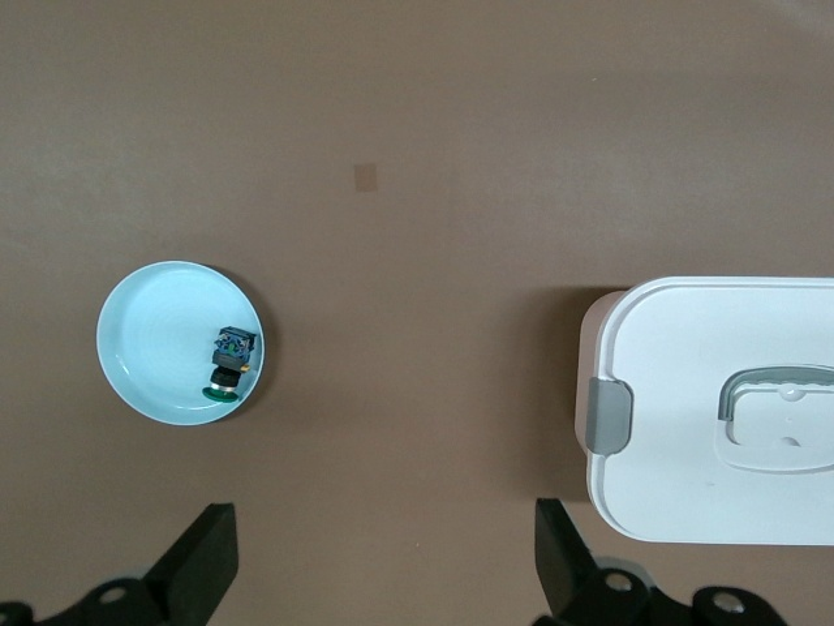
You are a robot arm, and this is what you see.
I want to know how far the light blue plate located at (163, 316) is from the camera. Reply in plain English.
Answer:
The light blue plate located at (163, 316) lies at roughly 0.568 m from the camera.
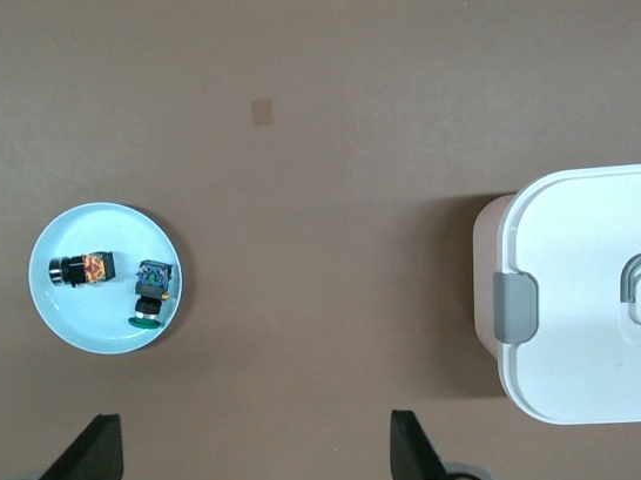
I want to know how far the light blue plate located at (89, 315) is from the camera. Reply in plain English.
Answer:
The light blue plate located at (89, 315) lies at roughly 0.569 m from the camera.
